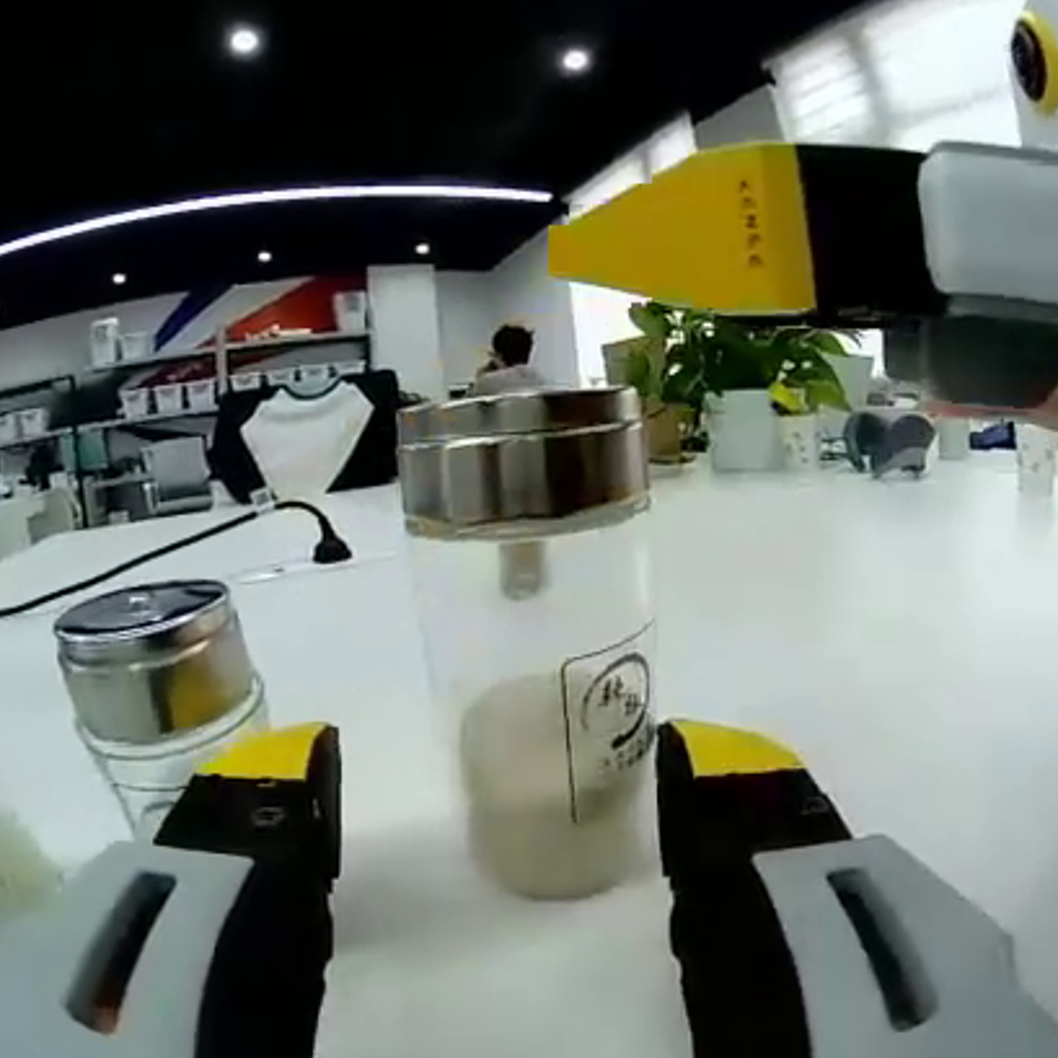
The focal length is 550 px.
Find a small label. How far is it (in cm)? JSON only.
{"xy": [609, 681], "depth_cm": 10.2}
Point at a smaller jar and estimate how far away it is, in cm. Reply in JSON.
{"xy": [161, 676], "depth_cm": 8.1}
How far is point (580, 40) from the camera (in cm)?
222.5
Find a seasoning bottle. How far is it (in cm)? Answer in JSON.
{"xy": [523, 487], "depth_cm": 9.6}
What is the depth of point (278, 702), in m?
0.225
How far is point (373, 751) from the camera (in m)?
0.185
